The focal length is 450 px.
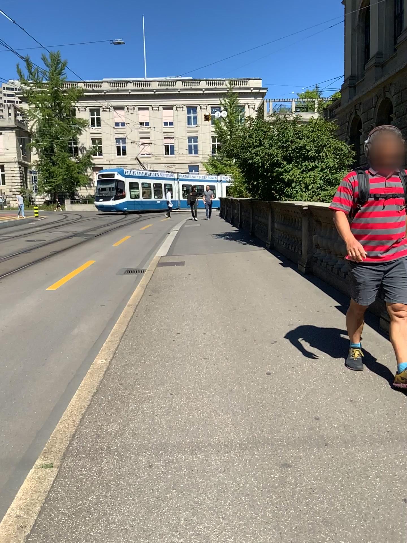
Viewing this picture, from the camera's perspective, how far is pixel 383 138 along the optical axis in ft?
9.32

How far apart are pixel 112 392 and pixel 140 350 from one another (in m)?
0.79

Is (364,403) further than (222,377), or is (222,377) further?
(222,377)

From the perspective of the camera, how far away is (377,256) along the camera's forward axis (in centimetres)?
302

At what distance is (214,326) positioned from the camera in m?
4.48

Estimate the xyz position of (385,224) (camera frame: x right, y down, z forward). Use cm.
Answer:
(117, -29, 292)

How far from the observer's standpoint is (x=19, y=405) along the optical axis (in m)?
3.17

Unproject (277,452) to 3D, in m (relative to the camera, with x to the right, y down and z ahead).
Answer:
(0.38, 0.93, 2.32)

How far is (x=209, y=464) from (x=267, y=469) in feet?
0.92

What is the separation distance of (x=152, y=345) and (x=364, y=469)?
2.20 metres

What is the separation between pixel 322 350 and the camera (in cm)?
375

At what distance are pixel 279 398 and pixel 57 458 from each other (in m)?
1.37

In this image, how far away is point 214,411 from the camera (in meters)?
2.76

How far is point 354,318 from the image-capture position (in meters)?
3.72

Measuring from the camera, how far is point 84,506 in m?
1.99

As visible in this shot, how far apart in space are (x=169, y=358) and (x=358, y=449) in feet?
5.73

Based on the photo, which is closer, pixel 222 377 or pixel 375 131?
pixel 375 131

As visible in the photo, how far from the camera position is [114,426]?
2.64 metres

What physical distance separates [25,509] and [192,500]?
29.0 inches

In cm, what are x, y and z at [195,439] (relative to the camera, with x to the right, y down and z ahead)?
(-5, 92, 247)
